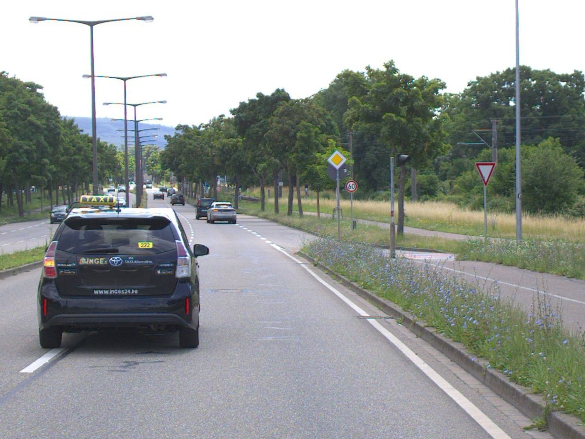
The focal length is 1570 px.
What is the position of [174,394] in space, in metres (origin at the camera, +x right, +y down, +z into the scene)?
(-0.99, 1.45, 13.06)

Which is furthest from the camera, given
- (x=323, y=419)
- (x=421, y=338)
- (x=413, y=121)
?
(x=413, y=121)

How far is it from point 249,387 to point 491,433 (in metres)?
3.20

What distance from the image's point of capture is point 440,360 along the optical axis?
16.1 meters

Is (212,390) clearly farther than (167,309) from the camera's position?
No

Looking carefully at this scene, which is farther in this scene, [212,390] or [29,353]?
[29,353]

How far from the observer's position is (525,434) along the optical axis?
10890 mm

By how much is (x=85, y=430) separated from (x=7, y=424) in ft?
2.30

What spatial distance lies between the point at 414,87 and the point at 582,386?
198ft

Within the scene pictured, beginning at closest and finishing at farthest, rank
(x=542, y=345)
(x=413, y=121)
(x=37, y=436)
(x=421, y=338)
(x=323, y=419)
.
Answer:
(x=37, y=436), (x=323, y=419), (x=542, y=345), (x=421, y=338), (x=413, y=121)

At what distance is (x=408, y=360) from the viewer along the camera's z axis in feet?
52.7

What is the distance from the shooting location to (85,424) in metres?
11.2

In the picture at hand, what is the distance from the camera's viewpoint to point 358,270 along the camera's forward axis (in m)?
35.0

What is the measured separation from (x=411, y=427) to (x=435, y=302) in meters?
10.0

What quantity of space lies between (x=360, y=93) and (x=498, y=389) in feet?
195

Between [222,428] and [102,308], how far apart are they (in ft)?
16.3

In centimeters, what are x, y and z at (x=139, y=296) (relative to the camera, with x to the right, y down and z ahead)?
(-156, 78, 1595)

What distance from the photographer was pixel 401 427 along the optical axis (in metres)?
11.2

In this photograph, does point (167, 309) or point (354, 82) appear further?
point (354, 82)

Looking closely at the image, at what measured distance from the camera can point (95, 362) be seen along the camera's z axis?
1576 cm

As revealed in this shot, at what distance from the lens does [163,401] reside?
12611 mm

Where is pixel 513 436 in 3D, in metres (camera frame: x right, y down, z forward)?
(1.52, 1.48, 10.78)

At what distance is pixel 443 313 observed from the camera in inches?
777
